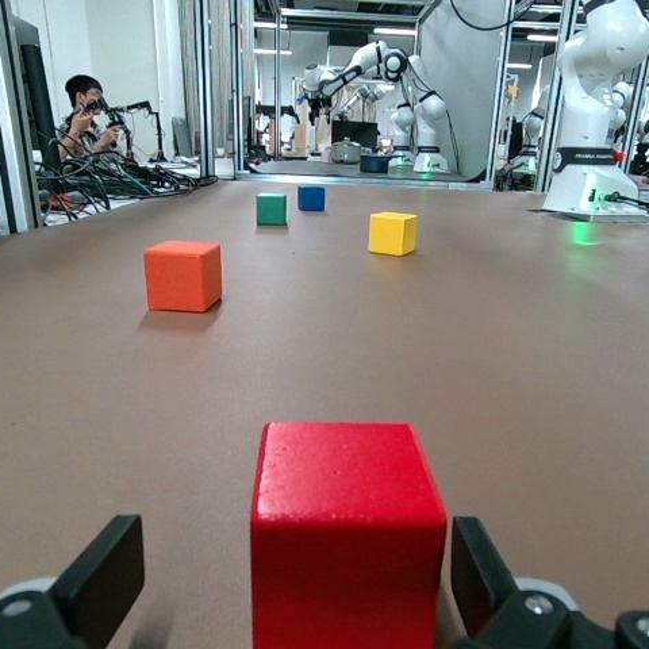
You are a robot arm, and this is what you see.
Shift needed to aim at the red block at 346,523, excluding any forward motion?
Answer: 14 mm to the right, 19 mm up
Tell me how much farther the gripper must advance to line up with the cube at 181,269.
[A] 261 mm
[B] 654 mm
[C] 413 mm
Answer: A
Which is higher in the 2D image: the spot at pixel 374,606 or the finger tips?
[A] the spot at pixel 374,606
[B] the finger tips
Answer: B
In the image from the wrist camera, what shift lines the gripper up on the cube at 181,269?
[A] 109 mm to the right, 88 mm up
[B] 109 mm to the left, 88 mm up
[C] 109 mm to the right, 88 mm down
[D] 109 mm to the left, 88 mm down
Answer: B
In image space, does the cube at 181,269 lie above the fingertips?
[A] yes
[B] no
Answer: A
